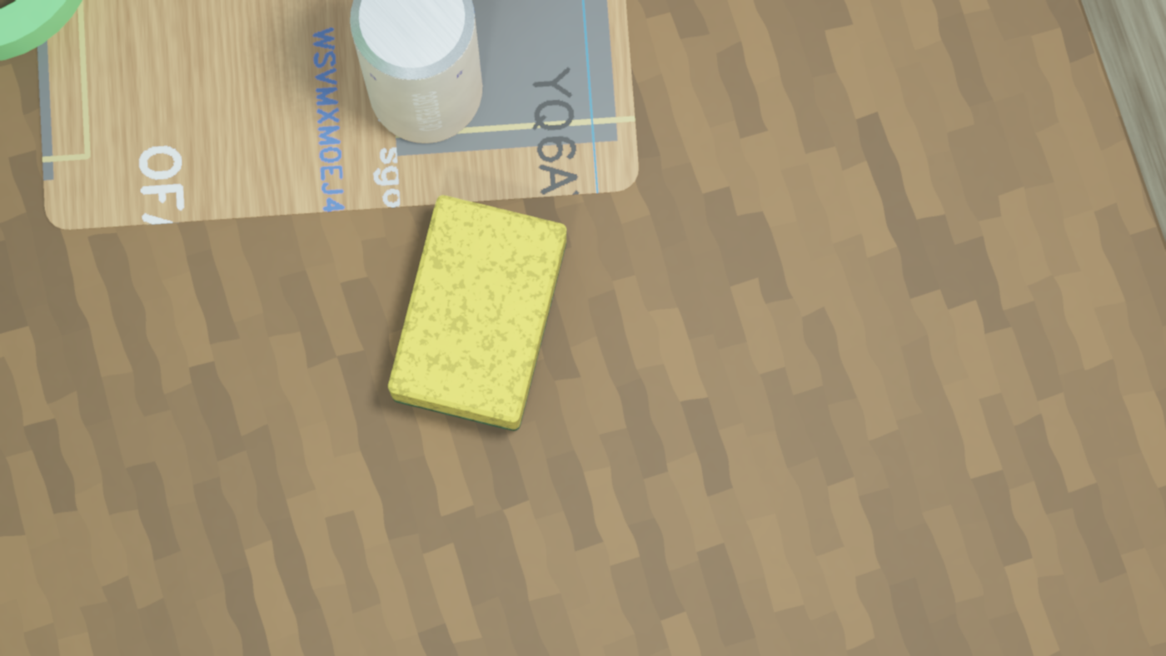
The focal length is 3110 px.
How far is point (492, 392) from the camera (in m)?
1.397
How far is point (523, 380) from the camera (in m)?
1.398
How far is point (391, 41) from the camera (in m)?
1.321
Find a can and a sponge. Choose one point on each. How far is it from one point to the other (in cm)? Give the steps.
Can: pixel (419, 65), depth ≈ 131.9 cm
Sponge: pixel (478, 313), depth ≈ 140.3 cm
Gap in the image plane ≈ 10.7 cm
Depth gap = 140.3 - 131.9 = 8.4 cm
Total distance = sqrt(gap in the image plane^2 + depth gap^2) = sqrt(10.7^2 + 8.4^2) = 13.6 cm
